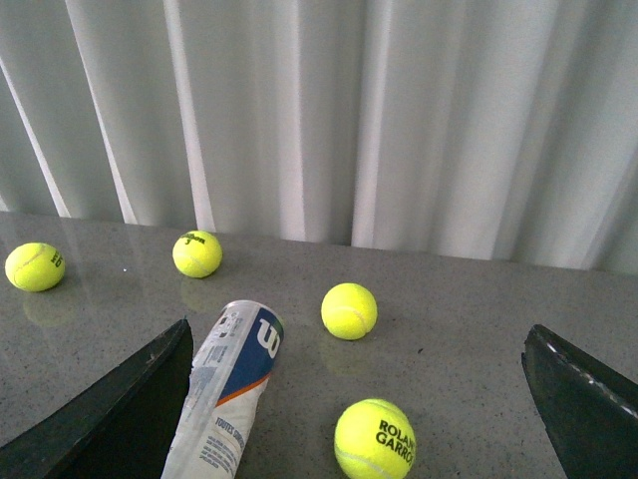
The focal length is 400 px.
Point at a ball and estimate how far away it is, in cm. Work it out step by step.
Pixel: (375, 441)
Opposite edges: (335, 438), (415, 438)
Size in the image = 415 - 335 = 80 px
True size: about 6.7 cm
Depth = focal length * true size / size in the image = 400 * 6.7 / 80 = 33.5 cm
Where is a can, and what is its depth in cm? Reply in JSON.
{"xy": [233, 361], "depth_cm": 35.0}
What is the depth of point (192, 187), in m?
0.67
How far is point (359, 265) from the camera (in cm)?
63.8
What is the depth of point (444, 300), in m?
0.56
